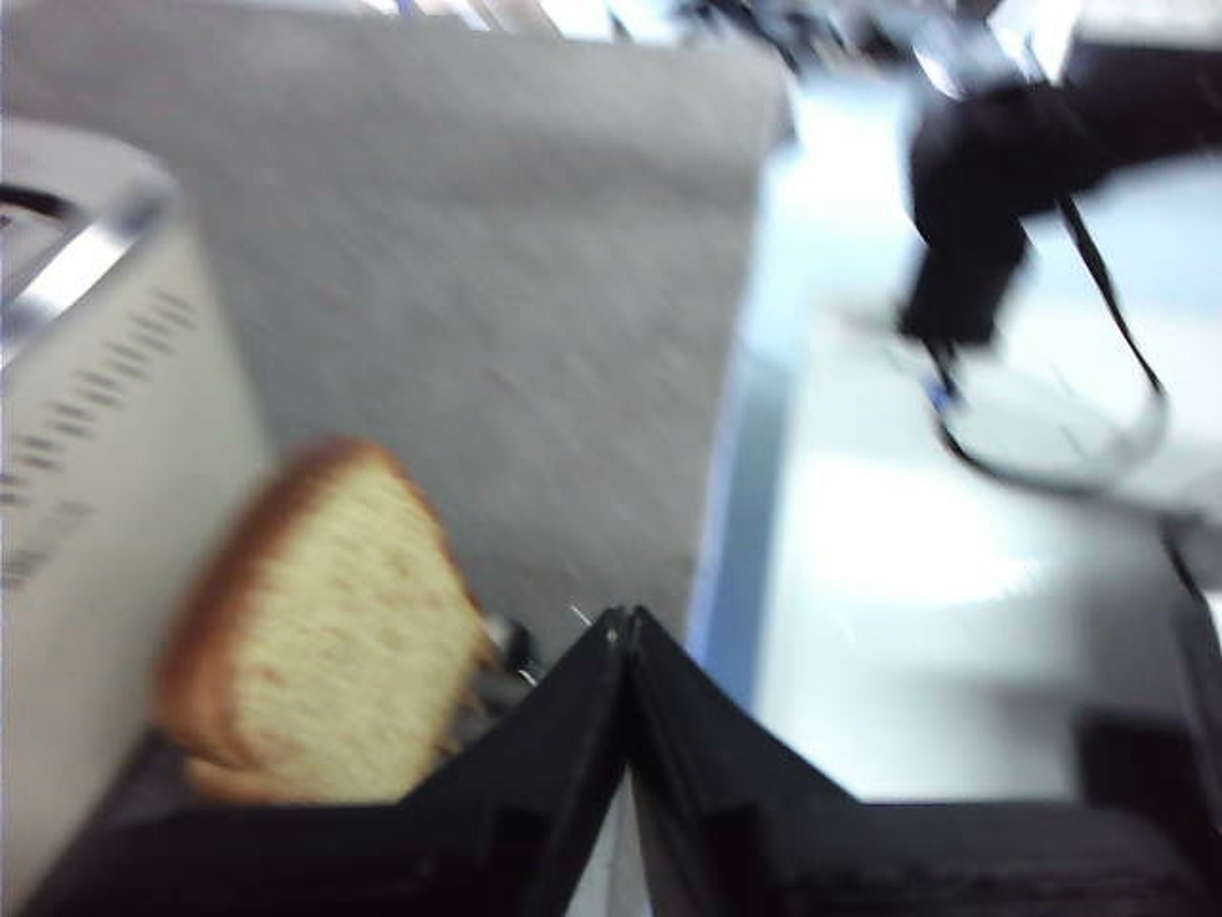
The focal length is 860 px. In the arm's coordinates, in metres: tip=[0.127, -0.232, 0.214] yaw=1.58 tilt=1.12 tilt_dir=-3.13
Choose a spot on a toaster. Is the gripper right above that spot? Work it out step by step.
Toaster: pixel (105, 478)
Where the gripper would land: below the picture
Gap right in the picture ≈ -0.159 m
Gap up in the picture ≈ 0.107 m
Picture right, in the arm's axes = (cos(yaw), sin(yaw)) = (cos(1.58), sin(1.58)) = (-0.009, 1.000)
Picture up, in the arm's axes = (-sin(yaw), cos(yaw)) = (-1.000, -0.009)
Move = gap right × picture right + gap up × picture up = -0.159 × (-0.009, 1.000) + 0.107 × (-1.000, -0.009) = (-0.106, -0.160) m
Goal = tip + move = (0.127, -0.232) + (-0.106, -0.160) = (0.021, -0.392) m
Length of the move = √((-0.106)² + (-0.160)²) = 0.192 m
Lined up (within 0.02 m)? 0.192 ≥ 0.02, so no
